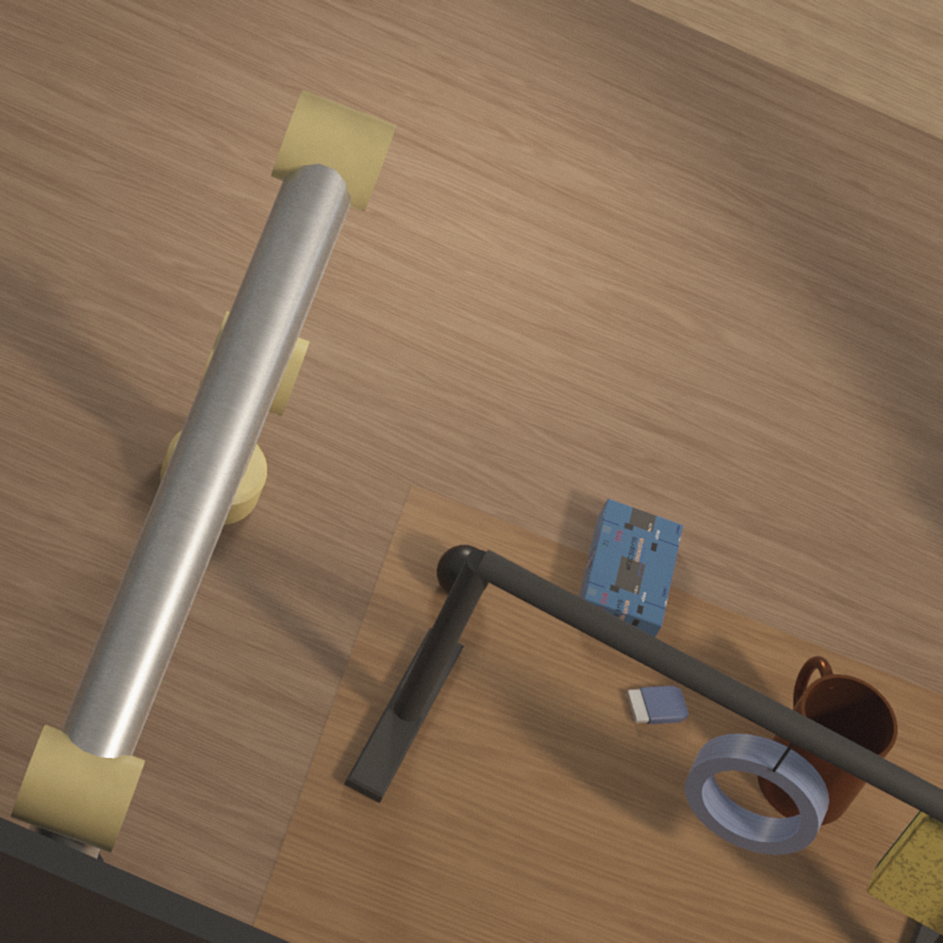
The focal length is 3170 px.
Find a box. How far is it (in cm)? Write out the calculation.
Pixel: (632, 565)
Opposite edges: (589, 557), (671, 577)
Span in pixels = √((671 - 589)² + (577 - 557)²) = 84 px
True span ≈ 6.9 cm
Depth = focal length × true span / span in pixels = 3170 × 6.9 / 84 = 260.4 cm
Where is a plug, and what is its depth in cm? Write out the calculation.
Pixel: (657, 704)
Opposite edges: (630, 706), (684, 703)
Span in pixels = √((684 - 630)² + (706 - 703)²) = 54 px
True span ≈ 4.4 cm
Depth = focal length × true span / span in pixels = 3170 × 4.4 / 54 = 258.3 cm
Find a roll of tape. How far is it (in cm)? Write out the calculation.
Pixel: (746, 821)
Opposite edges: (692, 764), (820, 823)
Span in pixels = √((820 - 692)² + (823 - 764)²) = 141 px
True span ≈ 10.1 cm
Depth = focal length × true span / span in pixels = 3170 × 10.1 / 141 = 227.1 cm
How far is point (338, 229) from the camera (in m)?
2.048
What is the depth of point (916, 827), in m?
2.249
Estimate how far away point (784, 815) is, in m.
2.440
